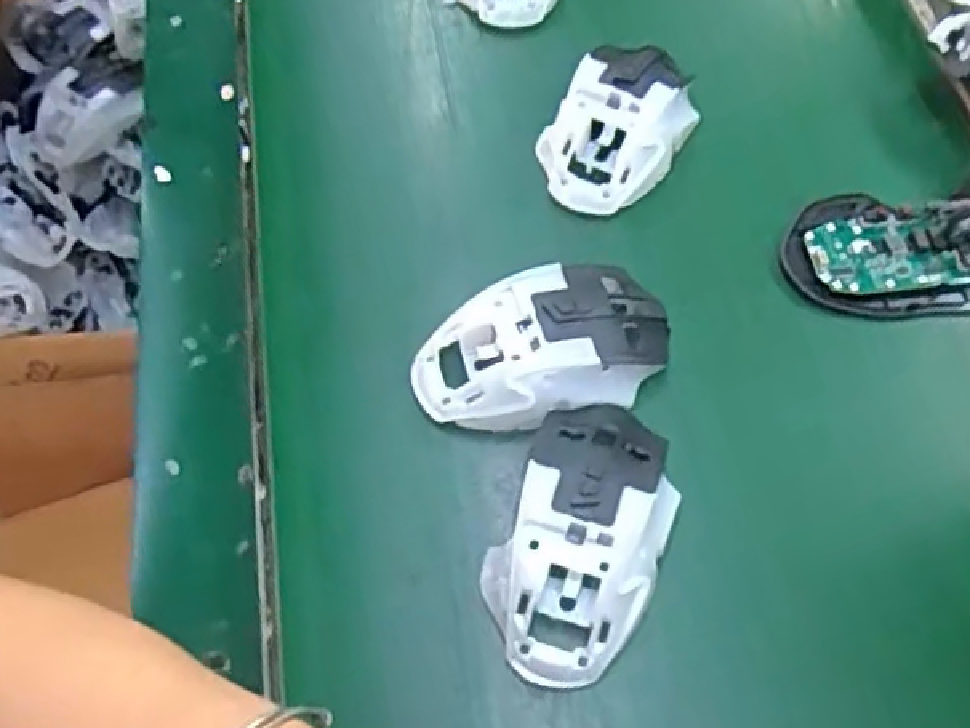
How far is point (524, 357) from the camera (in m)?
0.418
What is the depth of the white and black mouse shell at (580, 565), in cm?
39.0
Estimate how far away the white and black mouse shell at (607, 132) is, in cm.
51.0
